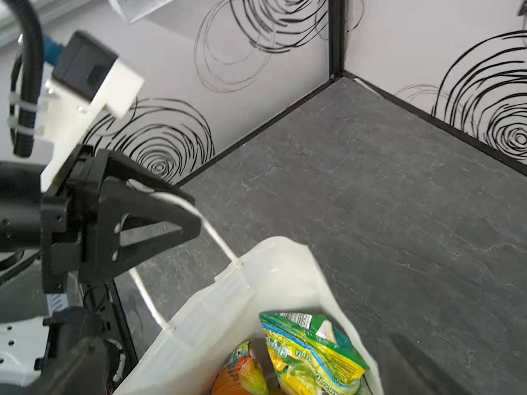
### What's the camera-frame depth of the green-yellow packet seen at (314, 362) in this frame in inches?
12.3 inches

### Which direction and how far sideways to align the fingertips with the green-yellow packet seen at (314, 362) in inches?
2.9 inches to the right

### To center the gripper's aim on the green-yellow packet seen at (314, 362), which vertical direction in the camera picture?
down

